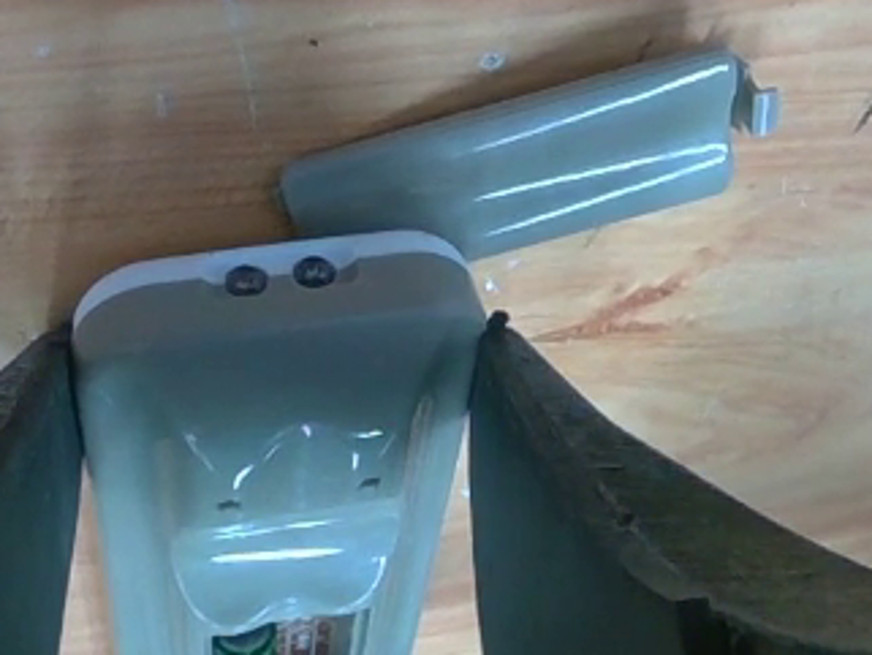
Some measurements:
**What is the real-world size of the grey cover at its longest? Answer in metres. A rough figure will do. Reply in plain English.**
It comes to about 0.06 m.

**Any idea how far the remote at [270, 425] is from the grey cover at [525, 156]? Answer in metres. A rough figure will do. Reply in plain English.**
The distance is about 0.04 m.

